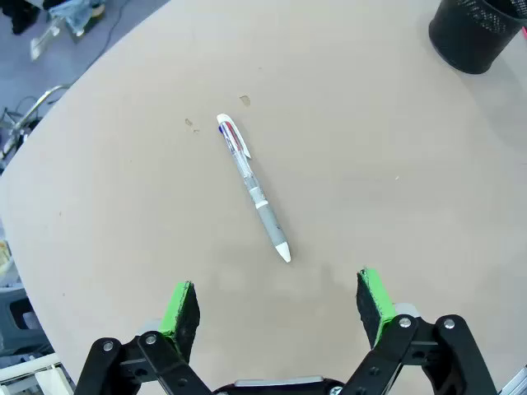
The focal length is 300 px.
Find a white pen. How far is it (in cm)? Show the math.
Position in the image: (254, 188)
Edges: (221, 114), (289, 261)
Span in the image = √((289 − 221)² + (261 − 114)²) = 162 px
Real span ≈ 14.2 cm
Depth = focal length × real span ÷ span in the image = 300 × 14.2 ÷ 162 = 26.3 cm
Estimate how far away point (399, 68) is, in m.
0.244
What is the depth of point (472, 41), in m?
0.185
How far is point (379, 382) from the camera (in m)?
0.068
